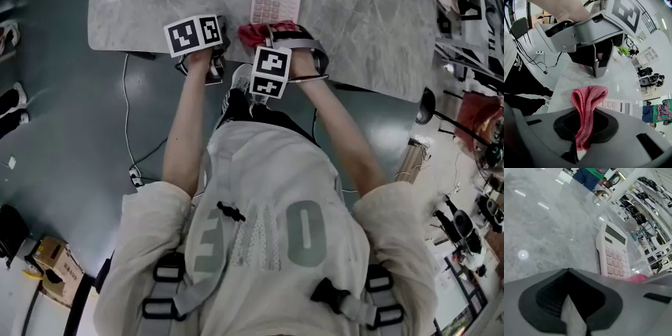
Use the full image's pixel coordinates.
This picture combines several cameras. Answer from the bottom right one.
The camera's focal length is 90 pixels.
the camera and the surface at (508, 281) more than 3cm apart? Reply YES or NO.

YES

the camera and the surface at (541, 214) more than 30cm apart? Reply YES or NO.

NO

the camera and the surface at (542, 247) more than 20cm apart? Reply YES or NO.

NO

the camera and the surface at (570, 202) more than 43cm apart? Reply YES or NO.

NO

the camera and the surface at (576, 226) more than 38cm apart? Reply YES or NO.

NO

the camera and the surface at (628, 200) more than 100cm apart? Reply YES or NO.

YES

